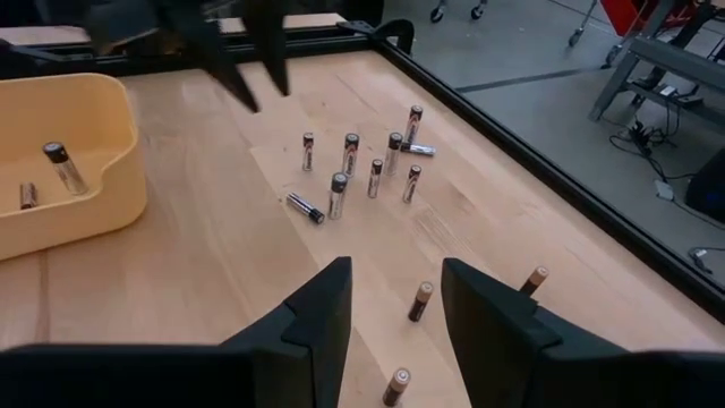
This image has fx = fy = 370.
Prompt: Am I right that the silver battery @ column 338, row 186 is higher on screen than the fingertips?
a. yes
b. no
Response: a

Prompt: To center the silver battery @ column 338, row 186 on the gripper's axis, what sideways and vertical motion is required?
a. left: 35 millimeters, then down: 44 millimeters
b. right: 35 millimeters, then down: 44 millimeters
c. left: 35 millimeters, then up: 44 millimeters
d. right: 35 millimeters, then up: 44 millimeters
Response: a

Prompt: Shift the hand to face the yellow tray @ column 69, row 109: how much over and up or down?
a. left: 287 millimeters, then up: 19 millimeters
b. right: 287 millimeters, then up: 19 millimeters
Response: a

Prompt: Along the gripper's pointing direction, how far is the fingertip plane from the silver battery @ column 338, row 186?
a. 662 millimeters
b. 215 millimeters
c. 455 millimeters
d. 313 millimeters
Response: b

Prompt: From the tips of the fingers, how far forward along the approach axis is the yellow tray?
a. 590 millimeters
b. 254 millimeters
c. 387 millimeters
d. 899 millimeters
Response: b

